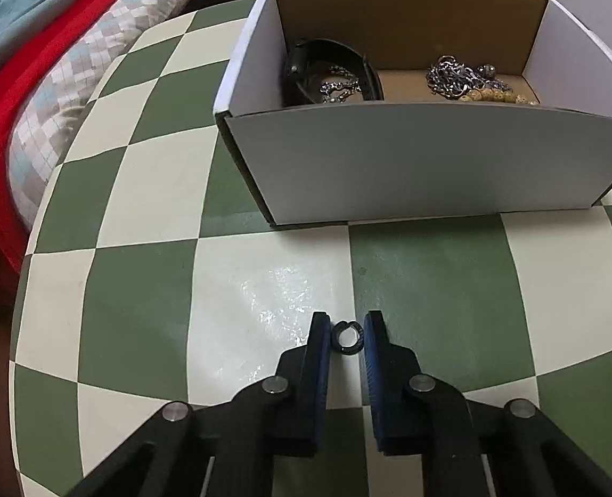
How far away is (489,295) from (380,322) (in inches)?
2.05

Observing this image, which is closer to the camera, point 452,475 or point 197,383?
point 452,475

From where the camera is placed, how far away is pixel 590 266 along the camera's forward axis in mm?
116

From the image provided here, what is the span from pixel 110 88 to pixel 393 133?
28.8cm

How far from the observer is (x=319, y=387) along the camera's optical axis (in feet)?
0.265

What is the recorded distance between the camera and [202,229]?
0.159m

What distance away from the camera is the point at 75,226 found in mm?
178

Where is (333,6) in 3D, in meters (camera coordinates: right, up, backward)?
(0.012, 0.138, -0.149)

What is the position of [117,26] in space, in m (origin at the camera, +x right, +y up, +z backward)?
(-0.285, 0.308, -0.331)

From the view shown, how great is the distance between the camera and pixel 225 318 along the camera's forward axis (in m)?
0.138

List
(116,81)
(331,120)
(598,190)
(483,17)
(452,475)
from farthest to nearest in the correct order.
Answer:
(116,81), (483,17), (598,190), (331,120), (452,475)

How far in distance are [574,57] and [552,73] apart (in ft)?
0.085

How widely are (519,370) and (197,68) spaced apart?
0.289 m

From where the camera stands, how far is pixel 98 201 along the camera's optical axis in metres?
0.183

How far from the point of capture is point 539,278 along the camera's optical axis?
121 millimetres

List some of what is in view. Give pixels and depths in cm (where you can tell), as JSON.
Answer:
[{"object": "white cardboard box", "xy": [422, 162], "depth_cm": 10.6}, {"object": "black bracelet", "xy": [329, 74]}, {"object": "silver chain", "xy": [451, 76]}, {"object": "checkered table", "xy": [427, 290], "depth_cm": 12.9}, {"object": "small black ring", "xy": [349, 337]}]

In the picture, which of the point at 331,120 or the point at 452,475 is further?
the point at 331,120

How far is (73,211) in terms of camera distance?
0.604 feet
